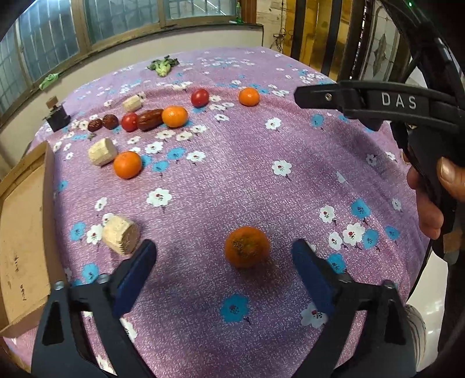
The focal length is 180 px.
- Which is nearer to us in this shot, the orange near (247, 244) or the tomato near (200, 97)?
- The orange.
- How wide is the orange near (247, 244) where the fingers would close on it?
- ~1.3 in.
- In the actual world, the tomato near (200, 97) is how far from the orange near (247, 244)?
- ~9.2 in.
